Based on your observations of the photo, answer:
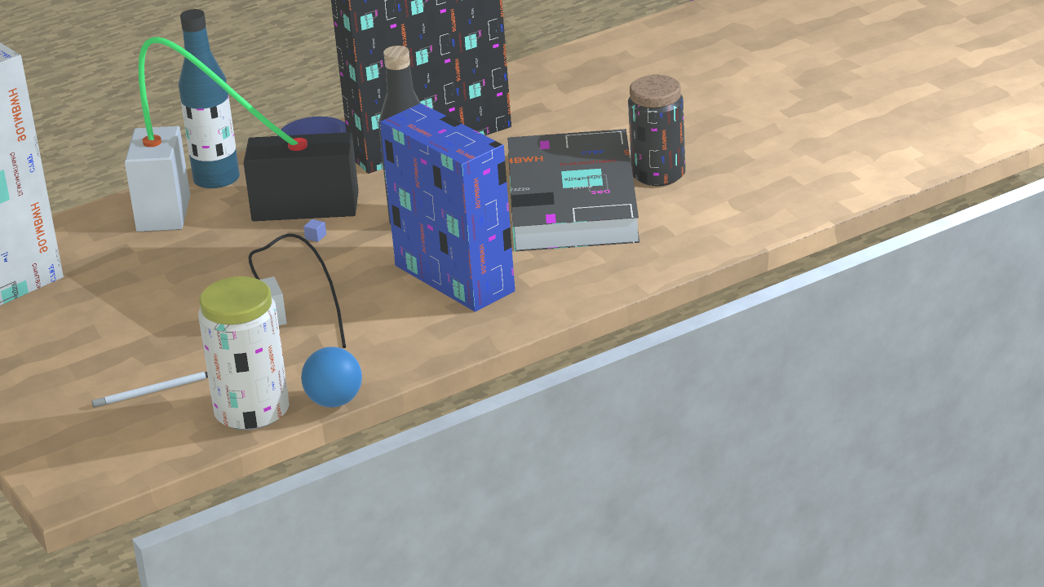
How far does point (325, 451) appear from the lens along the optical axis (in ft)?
12.662

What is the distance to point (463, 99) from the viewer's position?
3.222 meters

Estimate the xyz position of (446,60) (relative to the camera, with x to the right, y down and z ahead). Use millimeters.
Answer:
(-96, -295, 3182)

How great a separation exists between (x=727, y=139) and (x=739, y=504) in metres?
0.726

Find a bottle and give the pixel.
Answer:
(205, 110)

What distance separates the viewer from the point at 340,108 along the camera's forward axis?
15.780 feet

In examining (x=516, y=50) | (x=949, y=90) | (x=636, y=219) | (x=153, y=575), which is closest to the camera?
(x=153, y=575)

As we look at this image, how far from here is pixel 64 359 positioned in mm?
2879

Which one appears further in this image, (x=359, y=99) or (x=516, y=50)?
(x=516, y=50)

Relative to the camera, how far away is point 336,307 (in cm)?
293.0

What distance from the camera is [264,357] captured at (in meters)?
2.691

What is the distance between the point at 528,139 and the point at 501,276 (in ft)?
1.037

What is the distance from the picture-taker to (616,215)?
3003mm

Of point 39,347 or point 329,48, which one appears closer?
point 39,347

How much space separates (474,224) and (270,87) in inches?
83.44

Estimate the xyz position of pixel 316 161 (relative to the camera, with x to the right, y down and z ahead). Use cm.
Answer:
(-25.2, -16.1, 306.9)

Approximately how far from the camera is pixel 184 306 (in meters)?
2.959

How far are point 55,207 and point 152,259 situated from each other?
155.6cm
